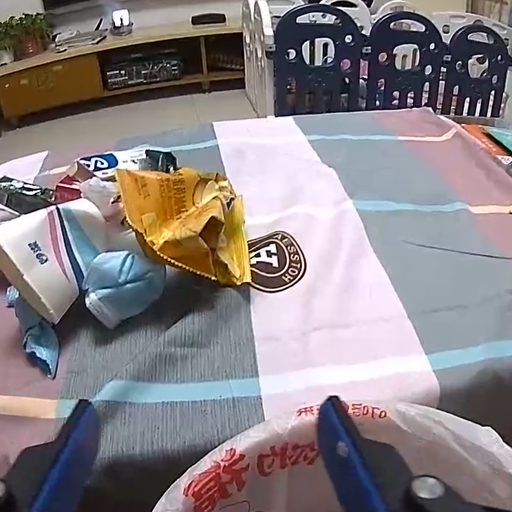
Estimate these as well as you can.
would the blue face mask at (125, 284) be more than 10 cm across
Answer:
no
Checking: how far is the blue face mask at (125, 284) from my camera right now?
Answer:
32.3 cm
